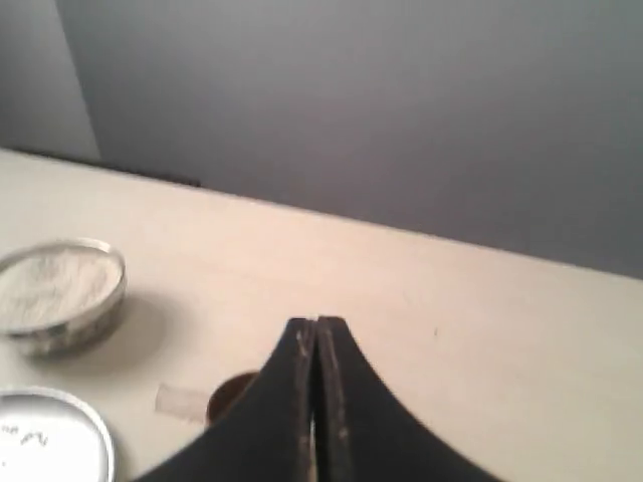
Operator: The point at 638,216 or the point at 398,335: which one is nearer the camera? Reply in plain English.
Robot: Going with the point at 398,335.
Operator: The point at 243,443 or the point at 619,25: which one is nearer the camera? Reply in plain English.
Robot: Going with the point at 243,443.
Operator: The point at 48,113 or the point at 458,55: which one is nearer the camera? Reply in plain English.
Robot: Going with the point at 458,55.
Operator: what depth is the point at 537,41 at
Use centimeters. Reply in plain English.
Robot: Approximately 72.8 cm.
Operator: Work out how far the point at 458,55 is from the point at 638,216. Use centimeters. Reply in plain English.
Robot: Looks like 39.5 cm.
